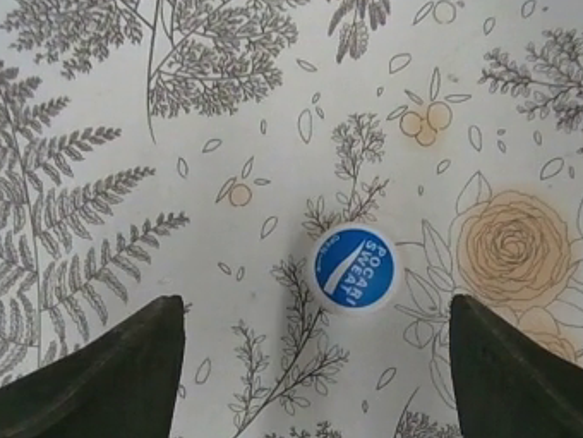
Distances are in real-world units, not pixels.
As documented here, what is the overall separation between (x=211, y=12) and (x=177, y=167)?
5.5cm

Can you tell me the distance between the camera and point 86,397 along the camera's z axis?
91mm

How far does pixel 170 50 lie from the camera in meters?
0.23

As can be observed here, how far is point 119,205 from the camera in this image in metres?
0.23

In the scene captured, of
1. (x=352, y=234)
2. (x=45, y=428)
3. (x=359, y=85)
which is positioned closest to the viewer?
(x=45, y=428)

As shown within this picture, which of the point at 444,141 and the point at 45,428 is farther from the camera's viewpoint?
the point at 444,141

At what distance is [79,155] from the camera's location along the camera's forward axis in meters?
0.23

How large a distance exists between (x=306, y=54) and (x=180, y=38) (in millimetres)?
43

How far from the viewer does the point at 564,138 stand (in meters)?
0.23

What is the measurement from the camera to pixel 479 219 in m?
0.22

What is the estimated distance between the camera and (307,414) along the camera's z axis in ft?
0.71

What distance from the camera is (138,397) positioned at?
0.370ft

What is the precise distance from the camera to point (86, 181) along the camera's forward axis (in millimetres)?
228

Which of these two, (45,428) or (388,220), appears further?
(388,220)

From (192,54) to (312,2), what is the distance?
45 millimetres

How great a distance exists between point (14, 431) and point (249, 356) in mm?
146

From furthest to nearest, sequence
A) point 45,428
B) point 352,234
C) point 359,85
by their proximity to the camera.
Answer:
point 359,85
point 352,234
point 45,428

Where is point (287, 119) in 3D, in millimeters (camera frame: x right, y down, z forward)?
(-1, -34, 229)

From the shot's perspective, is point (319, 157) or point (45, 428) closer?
point (45, 428)

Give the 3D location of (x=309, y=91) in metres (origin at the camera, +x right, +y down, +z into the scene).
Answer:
(0.006, -0.043, 0.230)

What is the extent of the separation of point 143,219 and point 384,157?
83 mm

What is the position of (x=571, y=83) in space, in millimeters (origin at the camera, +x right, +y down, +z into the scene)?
(97, -47, 227)

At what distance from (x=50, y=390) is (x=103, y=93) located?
0.515 feet
